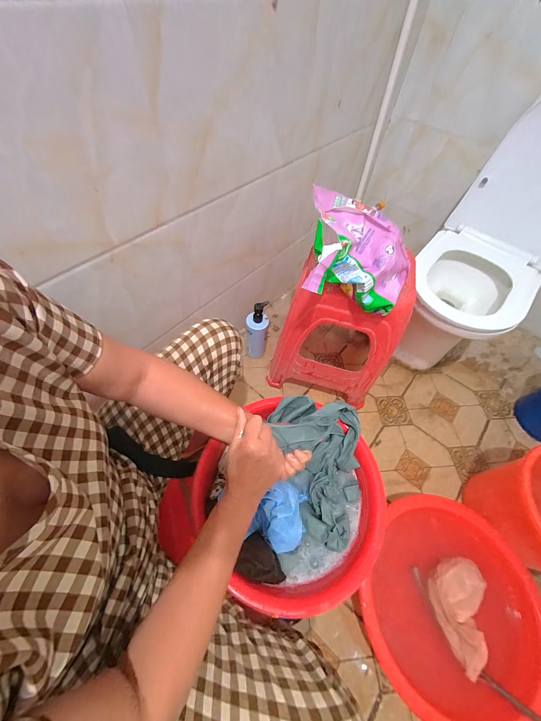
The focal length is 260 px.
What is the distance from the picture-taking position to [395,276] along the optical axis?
1.909 feet

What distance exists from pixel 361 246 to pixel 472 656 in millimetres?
961

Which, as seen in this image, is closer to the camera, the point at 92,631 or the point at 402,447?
the point at 92,631

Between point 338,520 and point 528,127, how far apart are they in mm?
1130

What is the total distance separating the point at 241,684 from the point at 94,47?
0.790 m

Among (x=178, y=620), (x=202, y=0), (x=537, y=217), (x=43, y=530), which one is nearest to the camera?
(x=43, y=530)

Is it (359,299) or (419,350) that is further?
(419,350)

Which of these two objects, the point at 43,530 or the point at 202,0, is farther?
the point at 202,0

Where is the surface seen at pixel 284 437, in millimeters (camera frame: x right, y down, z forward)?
(23, 127, 426)

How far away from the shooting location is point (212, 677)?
0.285 metres

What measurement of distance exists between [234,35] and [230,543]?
2.630ft

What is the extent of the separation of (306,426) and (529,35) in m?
1.283

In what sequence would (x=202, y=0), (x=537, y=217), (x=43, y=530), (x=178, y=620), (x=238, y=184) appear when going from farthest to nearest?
(x=537, y=217) → (x=238, y=184) → (x=202, y=0) → (x=178, y=620) → (x=43, y=530)

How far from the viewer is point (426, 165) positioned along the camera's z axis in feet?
3.494

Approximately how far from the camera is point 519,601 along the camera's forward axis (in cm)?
62.7

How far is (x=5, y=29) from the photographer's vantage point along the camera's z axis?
284 millimetres

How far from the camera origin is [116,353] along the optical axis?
0.357 meters

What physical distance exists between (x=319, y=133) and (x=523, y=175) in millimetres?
622

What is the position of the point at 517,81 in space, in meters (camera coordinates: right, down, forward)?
(0.775, -0.876, 0.804)

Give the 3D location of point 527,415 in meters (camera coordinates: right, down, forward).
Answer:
(0.955, 0.204, 0.952)

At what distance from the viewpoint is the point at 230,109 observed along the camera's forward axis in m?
0.502

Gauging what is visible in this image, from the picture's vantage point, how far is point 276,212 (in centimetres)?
86.8

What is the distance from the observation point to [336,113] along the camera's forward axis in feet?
2.637
